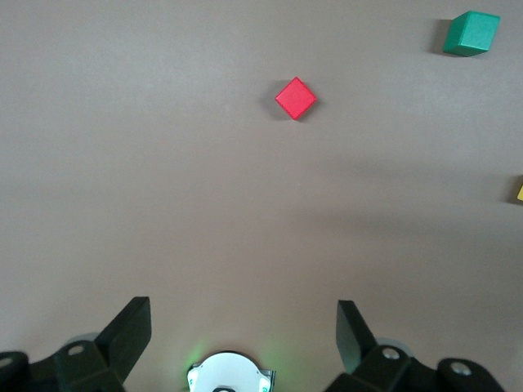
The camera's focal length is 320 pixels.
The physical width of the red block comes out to 4.9 cm.
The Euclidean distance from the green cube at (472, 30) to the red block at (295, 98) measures 28.4 cm.
